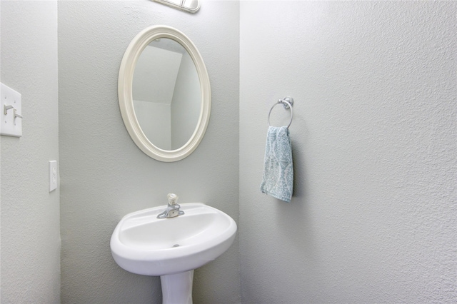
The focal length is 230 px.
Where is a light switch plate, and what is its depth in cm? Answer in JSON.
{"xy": [53, 175], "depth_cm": 84.7}
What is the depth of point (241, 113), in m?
1.282
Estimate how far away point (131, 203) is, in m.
1.028
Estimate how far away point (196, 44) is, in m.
1.179
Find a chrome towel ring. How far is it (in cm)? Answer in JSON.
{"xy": [286, 105], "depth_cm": 98.1}
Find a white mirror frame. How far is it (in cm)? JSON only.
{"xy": [129, 100], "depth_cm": 102.0}
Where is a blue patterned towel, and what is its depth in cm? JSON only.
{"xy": [278, 165], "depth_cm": 95.3}
